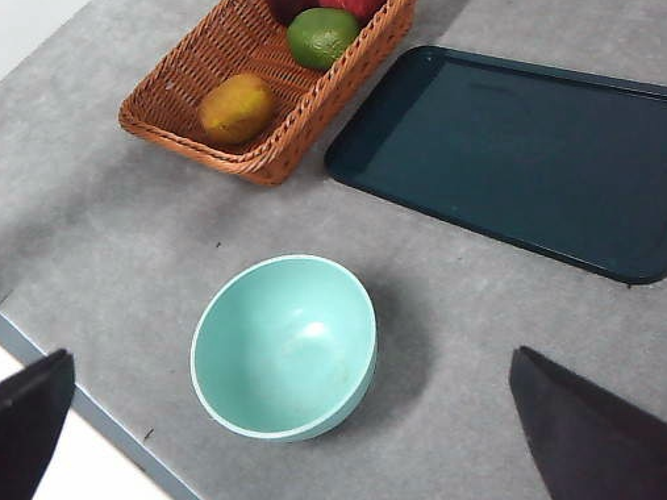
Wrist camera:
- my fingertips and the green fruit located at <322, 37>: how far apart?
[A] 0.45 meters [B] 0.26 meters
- A
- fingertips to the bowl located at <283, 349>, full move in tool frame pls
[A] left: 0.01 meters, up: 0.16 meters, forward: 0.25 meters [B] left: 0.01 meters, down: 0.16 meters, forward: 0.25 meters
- B
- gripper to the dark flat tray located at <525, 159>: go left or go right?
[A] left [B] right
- B
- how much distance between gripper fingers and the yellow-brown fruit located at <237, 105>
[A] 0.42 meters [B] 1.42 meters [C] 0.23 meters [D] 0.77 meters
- A
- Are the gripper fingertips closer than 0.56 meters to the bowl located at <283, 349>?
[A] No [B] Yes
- B
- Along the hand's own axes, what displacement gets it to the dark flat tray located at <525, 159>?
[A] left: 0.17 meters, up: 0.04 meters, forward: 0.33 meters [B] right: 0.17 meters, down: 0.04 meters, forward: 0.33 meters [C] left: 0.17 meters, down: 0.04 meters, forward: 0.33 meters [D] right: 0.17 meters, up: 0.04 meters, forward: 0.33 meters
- B
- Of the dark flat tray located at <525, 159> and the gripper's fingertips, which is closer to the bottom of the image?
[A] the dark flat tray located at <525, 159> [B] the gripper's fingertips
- B
